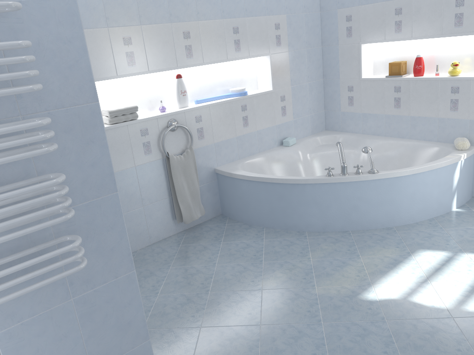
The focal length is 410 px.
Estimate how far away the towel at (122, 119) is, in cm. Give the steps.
Opposite edges: (103, 120), (138, 116)
Physical size ≈ 26.4 cm
Size in the image = √((138 − 103)² + (120 − 116)²) = 35 px
Depth = focal length × physical size ÷ size in the image = 410 × 26.4 ÷ 35 = 309.3 cm
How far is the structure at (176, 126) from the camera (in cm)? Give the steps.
Opposite edges: (162, 147), (191, 133)
Physical size ≈ 26.3 cm
Size in the image = √((191 − 162)² + (147 − 133)²) = 32 px
Depth = focal length × physical size ÷ size in the image = 410 × 26.3 ÷ 32 = 337.0 cm
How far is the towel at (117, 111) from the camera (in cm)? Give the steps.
Opposite edges: (102, 114), (137, 106)
Physical size ≈ 27.2 cm
Size in the image = √((137 − 102)² + (114 − 106)²) = 36 px
Depth = focal length × physical size ÷ size in the image = 410 × 27.2 ÷ 36 = 309.8 cm
